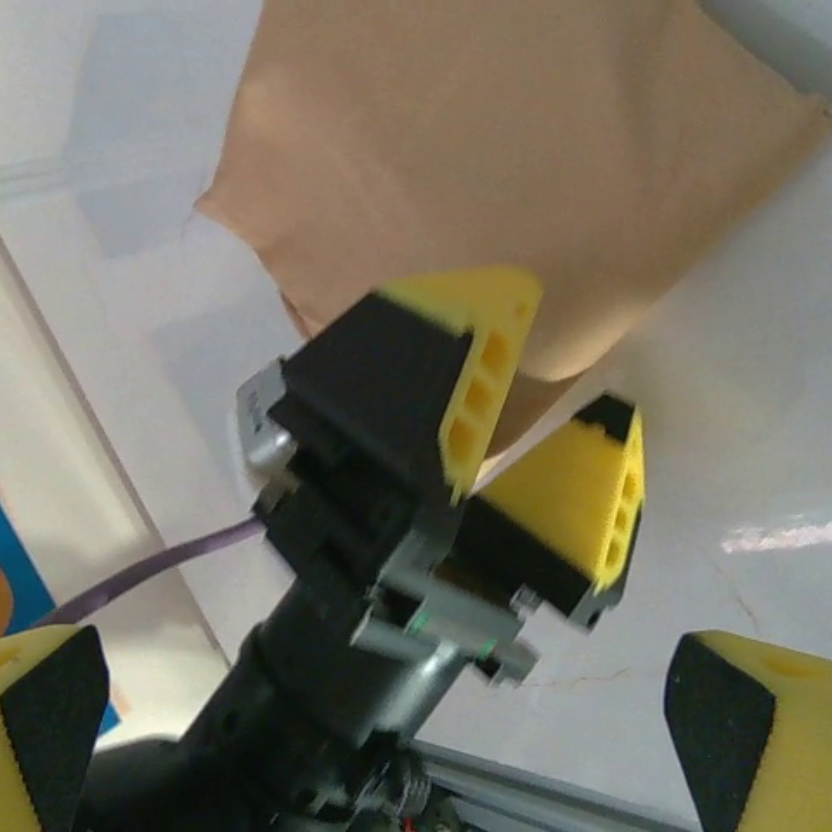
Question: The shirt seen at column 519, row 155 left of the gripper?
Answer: no

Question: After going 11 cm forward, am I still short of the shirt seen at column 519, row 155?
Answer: yes

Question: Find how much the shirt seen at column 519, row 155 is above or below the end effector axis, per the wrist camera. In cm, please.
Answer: up 4.6 cm

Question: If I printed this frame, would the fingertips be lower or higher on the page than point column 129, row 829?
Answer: higher

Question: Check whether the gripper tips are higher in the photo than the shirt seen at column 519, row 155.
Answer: no

